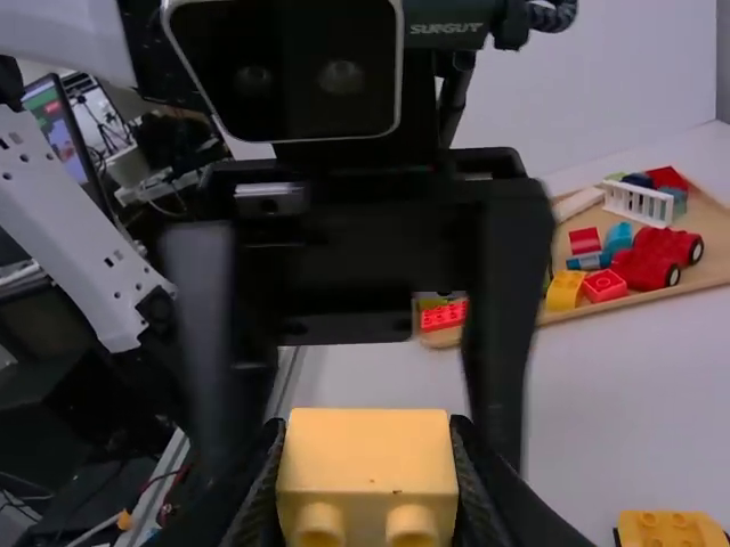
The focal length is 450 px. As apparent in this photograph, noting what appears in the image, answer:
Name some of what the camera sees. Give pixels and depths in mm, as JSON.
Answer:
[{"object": "block", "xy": [367, 462], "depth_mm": 78}]

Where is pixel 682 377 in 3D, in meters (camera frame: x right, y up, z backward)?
(0.267, -0.084, -0.374)

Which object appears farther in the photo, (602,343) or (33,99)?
(33,99)

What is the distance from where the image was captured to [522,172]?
5.21 inches

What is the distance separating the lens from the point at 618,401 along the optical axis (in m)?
0.38

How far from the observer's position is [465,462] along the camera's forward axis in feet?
0.24

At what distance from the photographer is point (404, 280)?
0.473ft

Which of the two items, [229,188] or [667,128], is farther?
[667,128]

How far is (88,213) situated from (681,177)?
2.206ft

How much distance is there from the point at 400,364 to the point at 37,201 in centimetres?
37.6

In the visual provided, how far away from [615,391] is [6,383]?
1.55 metres

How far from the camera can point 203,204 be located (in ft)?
0.44

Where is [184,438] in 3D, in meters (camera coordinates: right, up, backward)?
(-0.207, -0.181, -0.505)

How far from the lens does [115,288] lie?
13.81 inches

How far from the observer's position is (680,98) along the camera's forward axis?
700 mm

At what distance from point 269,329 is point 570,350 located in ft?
1.25

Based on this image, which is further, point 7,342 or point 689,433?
point 7,342

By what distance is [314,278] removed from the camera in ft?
0.48
